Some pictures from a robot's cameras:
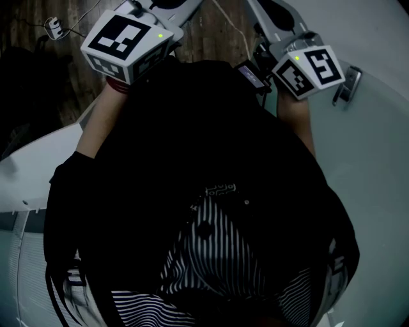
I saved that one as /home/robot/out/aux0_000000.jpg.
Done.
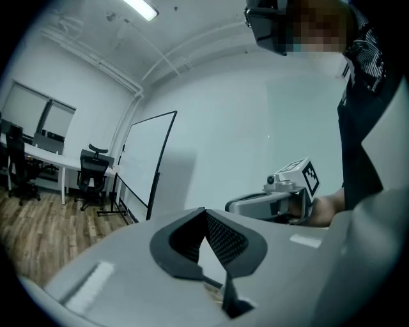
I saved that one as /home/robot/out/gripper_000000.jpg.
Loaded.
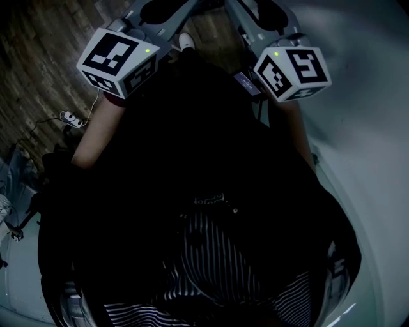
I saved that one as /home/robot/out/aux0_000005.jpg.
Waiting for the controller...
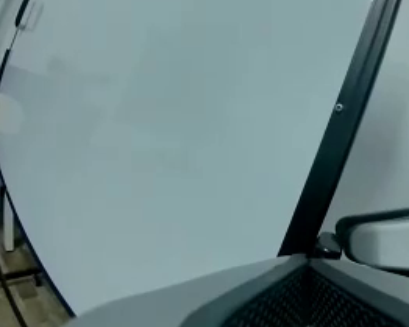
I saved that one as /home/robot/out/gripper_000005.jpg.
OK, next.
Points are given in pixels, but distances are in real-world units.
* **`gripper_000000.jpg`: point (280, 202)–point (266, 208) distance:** 1 in
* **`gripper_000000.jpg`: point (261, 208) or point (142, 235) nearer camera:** point (142, 235)
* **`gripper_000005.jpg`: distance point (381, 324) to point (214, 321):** 2 in
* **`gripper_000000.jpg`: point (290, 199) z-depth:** 5 in
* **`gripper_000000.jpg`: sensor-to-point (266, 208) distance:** 5 in
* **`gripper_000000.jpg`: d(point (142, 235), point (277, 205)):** 7 in
